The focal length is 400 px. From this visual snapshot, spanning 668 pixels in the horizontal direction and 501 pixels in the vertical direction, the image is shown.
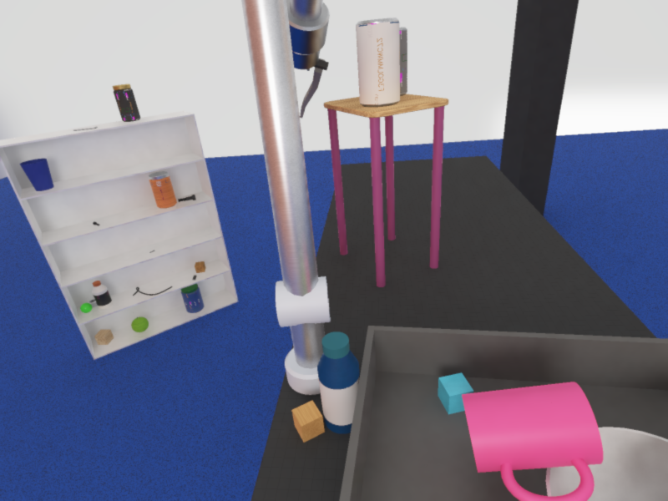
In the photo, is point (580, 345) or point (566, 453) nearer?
point (566, 453)

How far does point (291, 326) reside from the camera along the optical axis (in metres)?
0.51

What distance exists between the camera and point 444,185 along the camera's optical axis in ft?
3.99

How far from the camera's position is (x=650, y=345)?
46.7 centimetres

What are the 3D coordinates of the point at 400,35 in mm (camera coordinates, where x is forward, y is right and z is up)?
(684, 113, 365)

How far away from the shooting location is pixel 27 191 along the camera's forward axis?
1455 mm

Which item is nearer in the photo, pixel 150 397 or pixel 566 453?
pixel 566 453

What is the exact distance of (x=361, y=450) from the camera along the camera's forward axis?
412 millimetres

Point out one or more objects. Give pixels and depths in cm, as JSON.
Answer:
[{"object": "mug", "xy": [534, 434], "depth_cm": 35.0}, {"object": "block", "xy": [453, 392], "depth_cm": 47.9}, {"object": "bottle", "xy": [338, 382], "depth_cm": 44.1}, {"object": "cube", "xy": [308, 421], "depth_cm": 46.7}]

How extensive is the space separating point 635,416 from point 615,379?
0.05 meters

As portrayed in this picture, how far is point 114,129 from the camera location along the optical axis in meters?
1.59

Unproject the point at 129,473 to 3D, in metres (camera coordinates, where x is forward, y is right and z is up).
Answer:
(1.224, -0.619, -0.675)

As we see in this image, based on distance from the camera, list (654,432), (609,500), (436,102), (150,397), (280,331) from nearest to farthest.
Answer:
(609,500) → (654,432) → (436,102) → (150,397) → (280,331)

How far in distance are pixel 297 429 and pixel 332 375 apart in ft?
0.33

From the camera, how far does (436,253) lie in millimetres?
781

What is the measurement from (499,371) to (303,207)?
13.00 inches

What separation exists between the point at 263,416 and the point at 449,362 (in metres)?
1.01

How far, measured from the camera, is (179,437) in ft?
4.33
